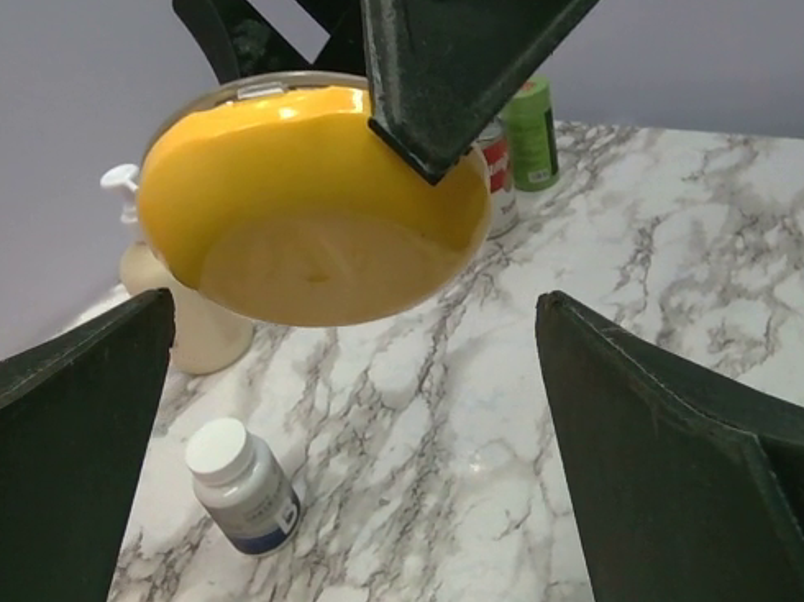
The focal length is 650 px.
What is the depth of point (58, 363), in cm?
10.1
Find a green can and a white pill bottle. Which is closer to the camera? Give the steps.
Green can: at (530, 132), depth ≈ 61.5 cm
White pill bottle: at (246, 484), depth ≈ 37.5 cm
Compare the depths: 37.5 < 61.5
Closer: white pill bottle
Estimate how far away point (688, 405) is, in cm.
8.2
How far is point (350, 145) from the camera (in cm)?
10.8
